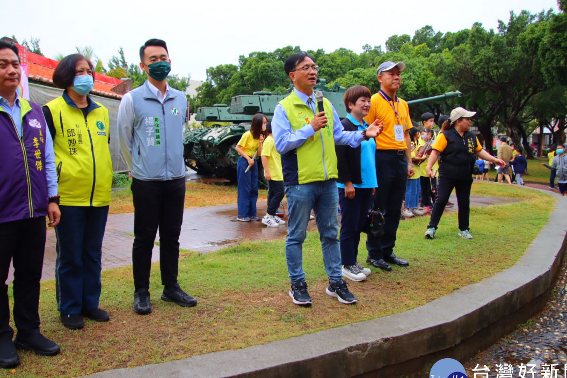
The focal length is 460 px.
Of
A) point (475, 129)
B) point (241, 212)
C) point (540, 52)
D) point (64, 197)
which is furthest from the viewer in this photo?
point (475, 129)

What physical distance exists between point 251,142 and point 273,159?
30.0 inches

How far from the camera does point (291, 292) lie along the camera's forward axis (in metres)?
3.47

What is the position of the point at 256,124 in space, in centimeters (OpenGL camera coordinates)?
(-44, 106, -763)

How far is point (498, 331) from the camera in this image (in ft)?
11.7

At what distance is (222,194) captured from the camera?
1203 centimetres

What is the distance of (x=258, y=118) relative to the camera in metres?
7.63

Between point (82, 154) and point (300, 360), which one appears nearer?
point (300, 360)

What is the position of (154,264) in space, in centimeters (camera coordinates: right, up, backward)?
(-129, -76, -460)

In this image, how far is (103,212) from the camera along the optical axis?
313 centimetres

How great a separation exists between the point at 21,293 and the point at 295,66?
2.32 metres

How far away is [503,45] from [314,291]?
28.6 m

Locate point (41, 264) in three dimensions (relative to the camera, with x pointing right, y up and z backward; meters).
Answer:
(-1.43, -0.45, -2.69)

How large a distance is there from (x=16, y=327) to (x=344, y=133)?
8.32 feet

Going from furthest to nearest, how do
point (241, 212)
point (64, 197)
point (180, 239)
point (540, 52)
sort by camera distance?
point (540, 52) → point (241, 212) → point (180, 239) → point (64, 197)

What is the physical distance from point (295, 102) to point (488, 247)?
10.6ft

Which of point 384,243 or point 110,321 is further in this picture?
point 384,243

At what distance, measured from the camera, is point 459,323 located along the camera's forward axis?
122 inches

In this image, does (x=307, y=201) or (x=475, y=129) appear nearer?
(x=307, y=201)

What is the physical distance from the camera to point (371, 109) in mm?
4409

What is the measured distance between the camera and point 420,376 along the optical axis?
2922 millimetres

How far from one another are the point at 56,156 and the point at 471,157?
4.77 metres

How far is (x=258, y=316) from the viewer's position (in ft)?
10.3
